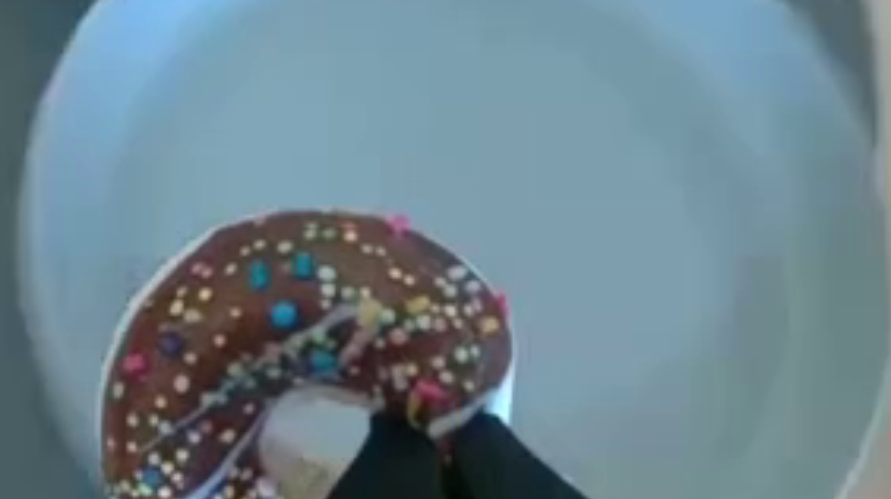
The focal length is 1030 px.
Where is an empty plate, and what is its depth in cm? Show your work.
Pixel: (706, 225)
Opposite edges: (40, 114), (885, 267)
Span in the image = √((885 − 40)² + (267 − 114)²) = 859 px
Real span ≈ 19.4 cm
Distance from the camera = focal length × real span / span in the image = 1030 × 19.4 / 859 = 23.3 cm
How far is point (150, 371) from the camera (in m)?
0.112
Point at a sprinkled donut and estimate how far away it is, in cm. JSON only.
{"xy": [304, 402], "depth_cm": 11.2}
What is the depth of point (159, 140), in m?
0.237
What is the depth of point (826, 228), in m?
0.241
